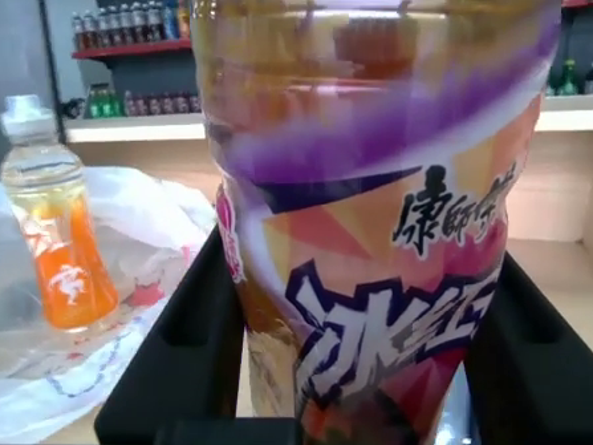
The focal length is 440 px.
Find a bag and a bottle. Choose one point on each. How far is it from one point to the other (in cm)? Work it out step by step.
Bag: at (0, 377), depth ≈ 38.9 cm
Bottle: at (41, 173), depth ≈ 38.8 cm
Gap in the image plane ≈ 18.5 cm
Depth gap = 38.9 - 38.8 = 0.1 cm
Distance = √(gap in the image plane² + depth gap²) = √(18.5² + 0.1²) = 18.5 cm
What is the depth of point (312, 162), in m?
0.065
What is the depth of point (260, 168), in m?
0.068
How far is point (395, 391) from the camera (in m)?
0.086
